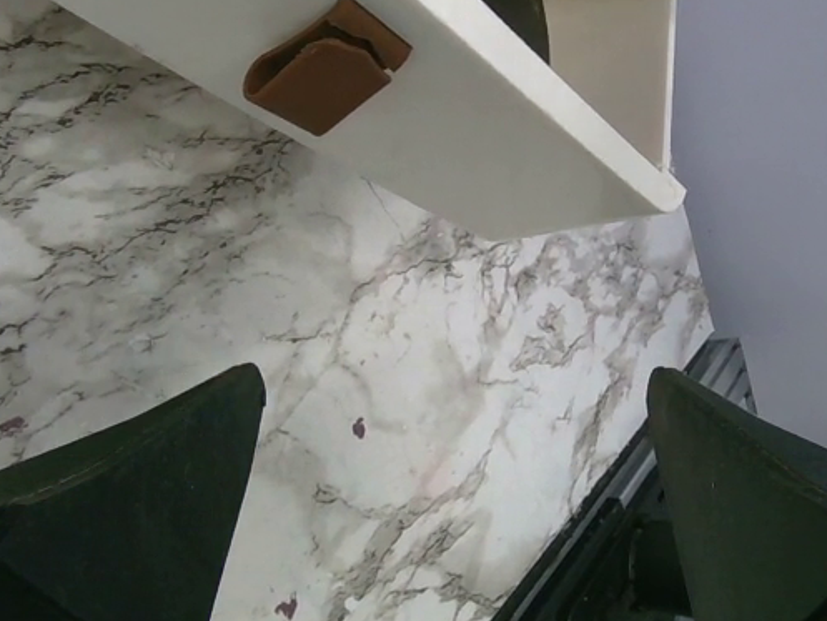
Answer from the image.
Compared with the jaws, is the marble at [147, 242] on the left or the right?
left
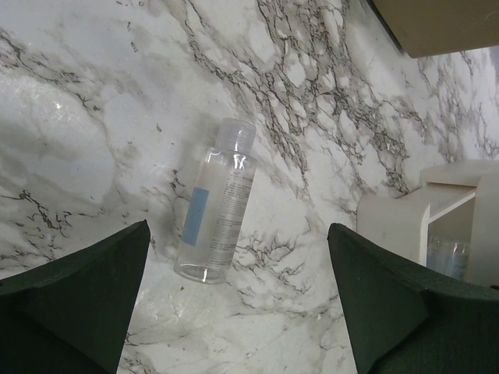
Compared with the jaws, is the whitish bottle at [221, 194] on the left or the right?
left
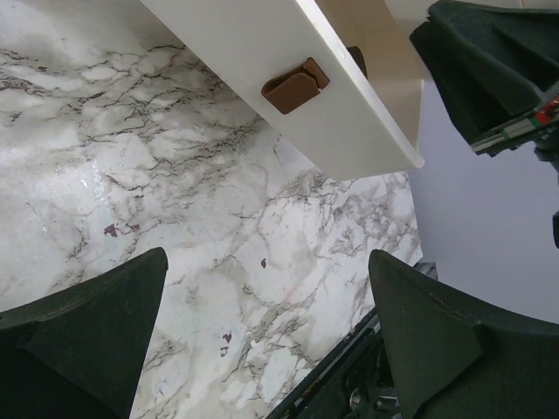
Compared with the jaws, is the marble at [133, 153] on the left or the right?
left
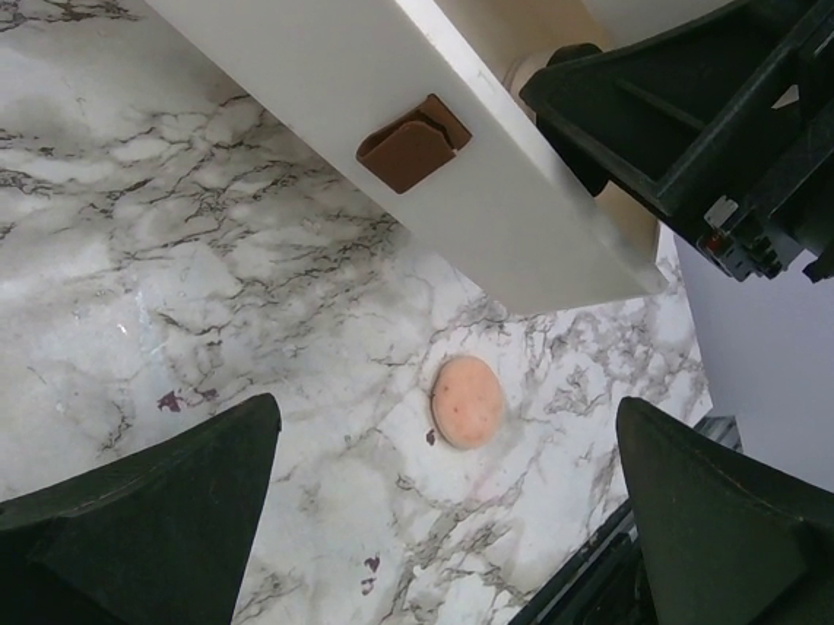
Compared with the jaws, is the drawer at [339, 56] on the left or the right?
left
